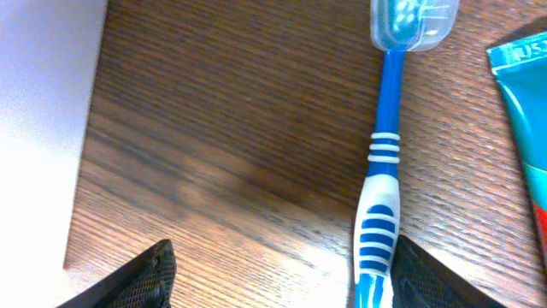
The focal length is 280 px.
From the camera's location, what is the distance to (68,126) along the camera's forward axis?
0.103m

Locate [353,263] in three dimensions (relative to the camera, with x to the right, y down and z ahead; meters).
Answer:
(0.030, 0.041, 0.102)

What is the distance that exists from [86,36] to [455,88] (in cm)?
12.5

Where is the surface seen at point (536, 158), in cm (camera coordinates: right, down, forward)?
(7.8, 0.2, 8.0)

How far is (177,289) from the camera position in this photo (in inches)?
4.62

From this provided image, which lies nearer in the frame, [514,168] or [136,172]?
[514,168]

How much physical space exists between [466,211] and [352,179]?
0.039m

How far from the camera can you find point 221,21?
9.5 cm

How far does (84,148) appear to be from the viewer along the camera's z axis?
0.373 feet

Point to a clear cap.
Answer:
(413, 22)

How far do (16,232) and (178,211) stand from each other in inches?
2.15

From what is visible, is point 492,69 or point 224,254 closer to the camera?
point 492,69

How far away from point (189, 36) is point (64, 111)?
0.172 ft

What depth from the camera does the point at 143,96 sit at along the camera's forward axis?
4.15 inches

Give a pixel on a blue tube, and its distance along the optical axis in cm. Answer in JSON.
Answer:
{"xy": [522, 120], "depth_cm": 8.0}

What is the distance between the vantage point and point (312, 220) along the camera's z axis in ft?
0.334

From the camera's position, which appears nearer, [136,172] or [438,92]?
[438,92]

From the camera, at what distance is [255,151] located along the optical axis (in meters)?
0.101

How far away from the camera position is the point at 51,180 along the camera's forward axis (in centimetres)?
10.4
